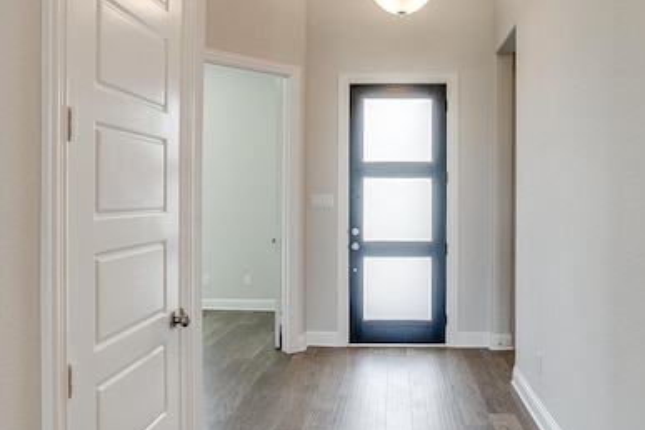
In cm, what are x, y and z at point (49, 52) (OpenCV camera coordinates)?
(-61, -38, 125)

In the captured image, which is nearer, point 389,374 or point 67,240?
point 67,240

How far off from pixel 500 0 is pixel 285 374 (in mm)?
3312

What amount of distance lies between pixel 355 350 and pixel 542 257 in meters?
2.03

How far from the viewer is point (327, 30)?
4267 millimetres

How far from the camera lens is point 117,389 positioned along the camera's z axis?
1597 mm

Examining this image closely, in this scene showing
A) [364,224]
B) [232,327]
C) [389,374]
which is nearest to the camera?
[389,374]

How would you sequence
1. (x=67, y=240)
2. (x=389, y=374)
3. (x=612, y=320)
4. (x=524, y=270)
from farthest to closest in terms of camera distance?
1. (x=389, y=374)
2. (x=524, y=270)
3. (x=612, y=320)
4. (x=67, y=240)

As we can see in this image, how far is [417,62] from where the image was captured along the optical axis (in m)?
4.17

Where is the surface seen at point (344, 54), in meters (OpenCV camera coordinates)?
(0.20, -1.38, 4.25)

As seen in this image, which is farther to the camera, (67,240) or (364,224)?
(364,224)

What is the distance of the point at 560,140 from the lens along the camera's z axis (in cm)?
236

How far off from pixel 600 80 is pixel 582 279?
2.79 feet

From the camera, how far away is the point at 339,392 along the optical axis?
338cm

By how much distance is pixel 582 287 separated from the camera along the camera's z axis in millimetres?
2067

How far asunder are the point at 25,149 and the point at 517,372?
3.08 m

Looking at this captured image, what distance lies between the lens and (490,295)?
4149 millimetres

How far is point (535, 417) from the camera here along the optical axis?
9.11 feet

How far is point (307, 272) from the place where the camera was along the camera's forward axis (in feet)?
14.3

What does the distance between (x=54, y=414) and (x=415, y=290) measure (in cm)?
335

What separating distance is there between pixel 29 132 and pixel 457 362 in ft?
11.2

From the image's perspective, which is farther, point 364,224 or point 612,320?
point 364,224

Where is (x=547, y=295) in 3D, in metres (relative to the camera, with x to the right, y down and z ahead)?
(1.22, 0.44, 2.59)
